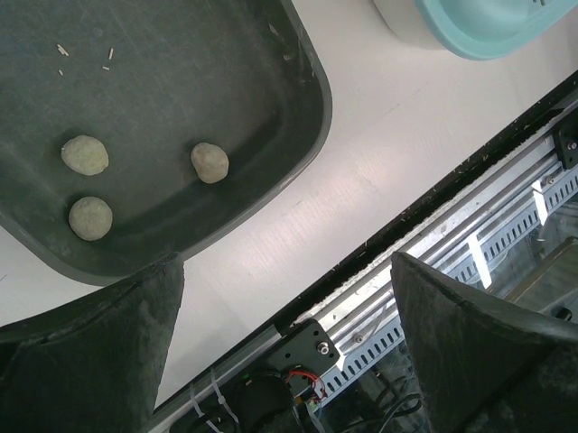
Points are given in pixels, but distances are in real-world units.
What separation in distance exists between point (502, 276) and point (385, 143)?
0.942 ft

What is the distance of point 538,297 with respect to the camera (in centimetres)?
51.4

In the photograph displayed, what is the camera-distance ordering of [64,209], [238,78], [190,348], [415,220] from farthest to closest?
[415,220], [190,348], [238,78], [64,209]

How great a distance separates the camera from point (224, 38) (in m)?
0.308

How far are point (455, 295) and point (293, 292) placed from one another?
1.006 feet

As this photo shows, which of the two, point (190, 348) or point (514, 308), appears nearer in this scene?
point (514, 308)

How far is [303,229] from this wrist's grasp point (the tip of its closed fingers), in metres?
0.231

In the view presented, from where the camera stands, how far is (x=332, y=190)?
382 millimetres

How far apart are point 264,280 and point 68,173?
0.207 meters

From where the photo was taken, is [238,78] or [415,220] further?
[415,220]

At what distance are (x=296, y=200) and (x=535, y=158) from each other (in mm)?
356

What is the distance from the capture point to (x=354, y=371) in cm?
44.6

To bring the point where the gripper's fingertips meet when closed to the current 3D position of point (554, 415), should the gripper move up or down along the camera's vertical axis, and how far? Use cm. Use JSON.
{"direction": "down", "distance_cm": 1.7}

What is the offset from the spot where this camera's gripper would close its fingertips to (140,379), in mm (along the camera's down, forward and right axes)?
(30, -44, -43)

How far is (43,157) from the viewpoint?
0.917 ft

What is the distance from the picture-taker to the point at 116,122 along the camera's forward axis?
0.293 m

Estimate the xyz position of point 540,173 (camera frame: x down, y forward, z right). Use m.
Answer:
(-0.061, 0.489, 0.350)

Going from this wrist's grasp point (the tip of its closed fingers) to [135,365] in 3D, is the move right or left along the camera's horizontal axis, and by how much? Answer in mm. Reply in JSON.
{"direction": "left", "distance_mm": 44}

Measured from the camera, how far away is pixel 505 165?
1.527 feet

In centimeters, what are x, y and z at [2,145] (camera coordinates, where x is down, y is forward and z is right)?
(-5.5, 26.6, -22.2)

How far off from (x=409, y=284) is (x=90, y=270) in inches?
9.25

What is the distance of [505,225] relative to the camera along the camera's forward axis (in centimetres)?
48.5

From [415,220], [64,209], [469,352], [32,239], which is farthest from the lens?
[415,220]

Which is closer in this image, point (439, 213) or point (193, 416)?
point (193, 416)

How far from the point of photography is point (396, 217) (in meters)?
0.426

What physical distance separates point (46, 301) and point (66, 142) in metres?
0.141

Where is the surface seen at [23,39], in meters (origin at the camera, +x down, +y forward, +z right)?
(-0.133, 0.260, -0.200)
